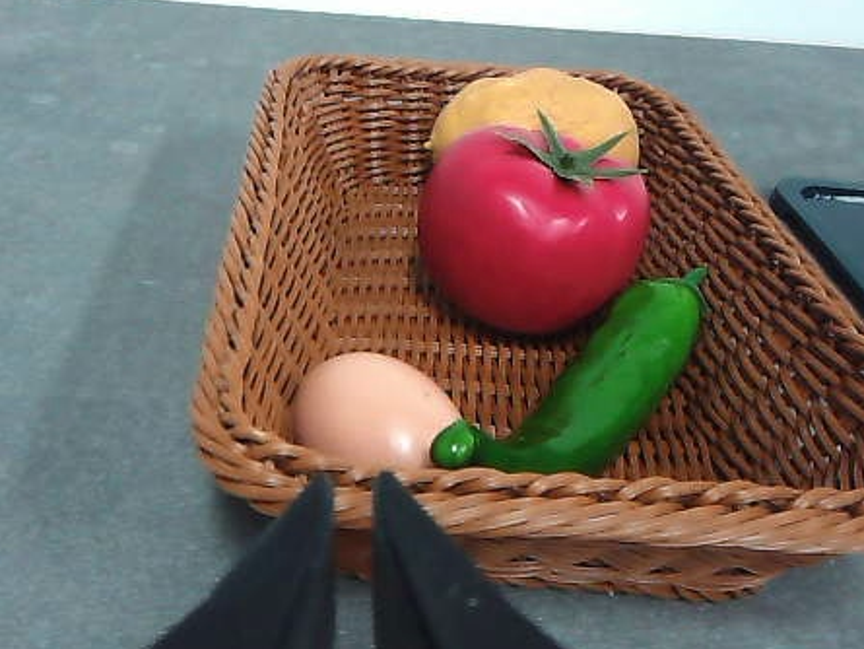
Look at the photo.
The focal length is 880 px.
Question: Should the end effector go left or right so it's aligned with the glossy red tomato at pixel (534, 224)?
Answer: right

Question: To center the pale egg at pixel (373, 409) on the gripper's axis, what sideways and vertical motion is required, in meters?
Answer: 0.004 right, 0.044 down

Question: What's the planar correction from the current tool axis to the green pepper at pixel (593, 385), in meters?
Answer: 0.074 right, 0.054 down

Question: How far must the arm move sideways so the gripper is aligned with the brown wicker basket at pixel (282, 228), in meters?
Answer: 0.027 left

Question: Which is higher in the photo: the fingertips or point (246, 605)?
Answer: the fingertips

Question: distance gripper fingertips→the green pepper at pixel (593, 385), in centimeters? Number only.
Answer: 17.0

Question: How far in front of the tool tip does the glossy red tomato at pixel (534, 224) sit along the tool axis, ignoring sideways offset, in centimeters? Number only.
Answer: 18.5

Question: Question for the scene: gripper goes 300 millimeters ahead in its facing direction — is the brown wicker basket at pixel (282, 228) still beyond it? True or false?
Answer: false

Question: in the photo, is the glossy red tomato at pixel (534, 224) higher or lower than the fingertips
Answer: higher

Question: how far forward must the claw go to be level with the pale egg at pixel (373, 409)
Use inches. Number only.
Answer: 4.3

